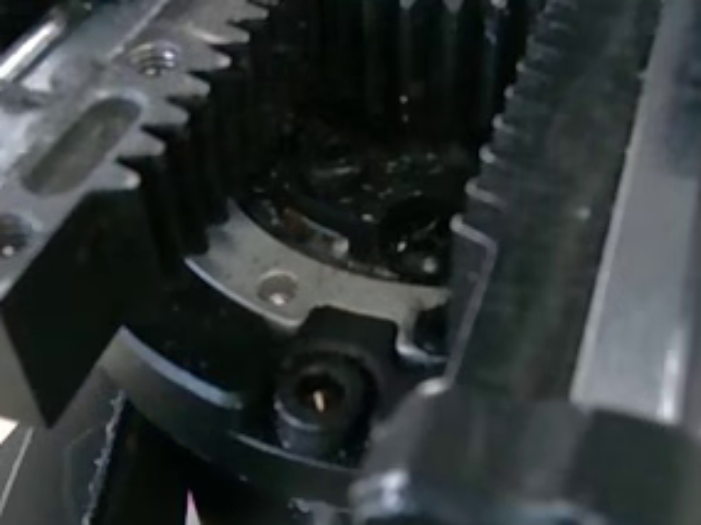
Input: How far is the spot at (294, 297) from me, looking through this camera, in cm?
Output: 5.8cm.
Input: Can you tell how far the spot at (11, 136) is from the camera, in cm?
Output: 5.2cm.
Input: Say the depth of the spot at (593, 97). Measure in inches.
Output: 2.1in.
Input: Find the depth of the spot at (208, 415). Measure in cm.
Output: 5.8cm.
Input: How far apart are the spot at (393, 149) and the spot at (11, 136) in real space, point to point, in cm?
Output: 2.6cm.
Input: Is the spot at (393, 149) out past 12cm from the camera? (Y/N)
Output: N.
